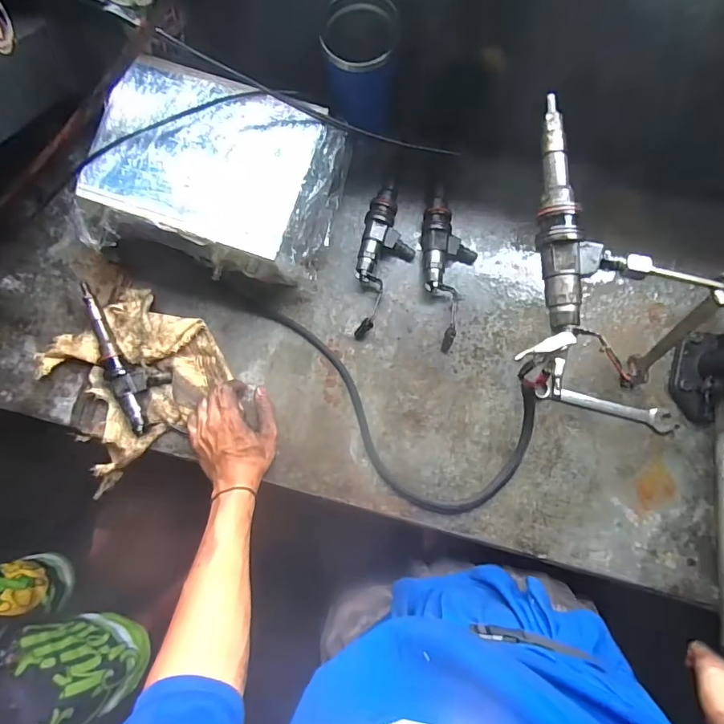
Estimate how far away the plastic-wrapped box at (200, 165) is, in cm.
58.9
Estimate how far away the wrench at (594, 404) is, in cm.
60.3
